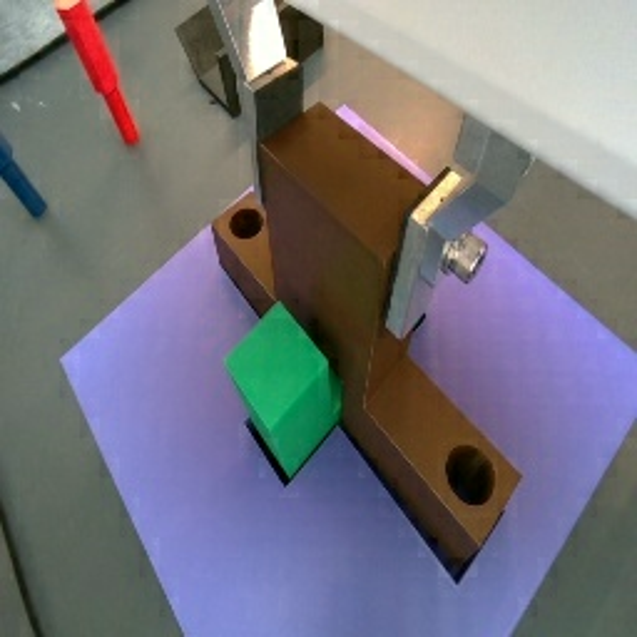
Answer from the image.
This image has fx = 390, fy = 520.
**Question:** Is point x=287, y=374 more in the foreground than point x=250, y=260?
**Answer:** yes

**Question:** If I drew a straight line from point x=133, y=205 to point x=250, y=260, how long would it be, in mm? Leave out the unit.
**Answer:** 177

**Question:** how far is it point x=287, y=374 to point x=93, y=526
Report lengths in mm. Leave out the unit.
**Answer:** 175

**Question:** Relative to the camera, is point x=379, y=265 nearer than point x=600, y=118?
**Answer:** no

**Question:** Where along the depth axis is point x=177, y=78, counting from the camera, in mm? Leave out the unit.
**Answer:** 409

